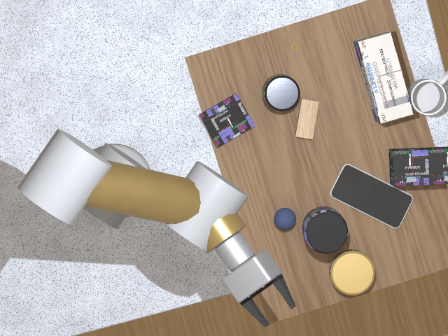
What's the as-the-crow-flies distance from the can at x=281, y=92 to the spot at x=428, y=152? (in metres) 0.30
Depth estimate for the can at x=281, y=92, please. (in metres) 3.57
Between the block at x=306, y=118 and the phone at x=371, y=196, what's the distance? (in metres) 0.19
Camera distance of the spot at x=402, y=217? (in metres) 3.70
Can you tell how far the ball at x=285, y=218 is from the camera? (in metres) 3.66
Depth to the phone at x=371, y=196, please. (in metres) 3.70
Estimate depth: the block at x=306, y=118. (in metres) 3.67
